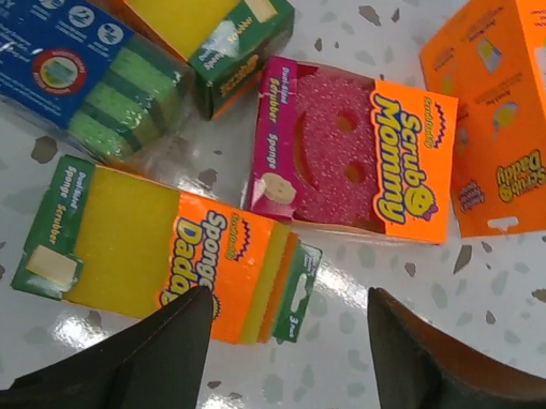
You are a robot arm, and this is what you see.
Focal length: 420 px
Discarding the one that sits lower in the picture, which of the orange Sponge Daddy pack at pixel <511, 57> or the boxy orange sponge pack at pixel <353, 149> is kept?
the orange Sponge Daddy pack

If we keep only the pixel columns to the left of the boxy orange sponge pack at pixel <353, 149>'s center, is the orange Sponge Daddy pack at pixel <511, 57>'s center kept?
no

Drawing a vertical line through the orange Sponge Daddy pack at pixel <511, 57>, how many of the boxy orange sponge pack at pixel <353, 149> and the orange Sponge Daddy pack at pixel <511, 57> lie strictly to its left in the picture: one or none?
one

